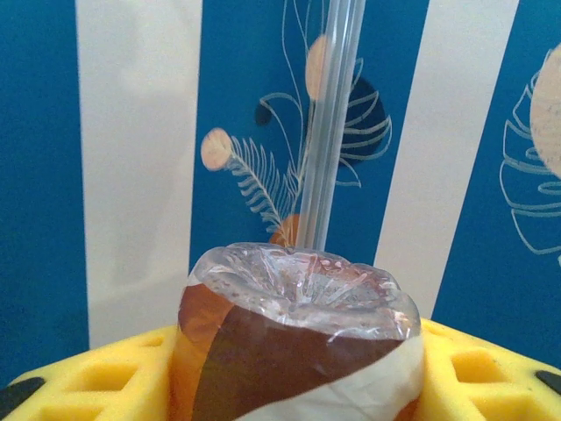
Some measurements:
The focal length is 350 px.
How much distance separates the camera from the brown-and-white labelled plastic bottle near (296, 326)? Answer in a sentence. I'd estimate 62mm.
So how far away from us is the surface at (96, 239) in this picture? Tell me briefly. Roughly 325mm from the viewpoint.
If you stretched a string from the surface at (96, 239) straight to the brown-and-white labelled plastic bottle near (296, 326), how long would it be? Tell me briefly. About 317mm, straight-line.
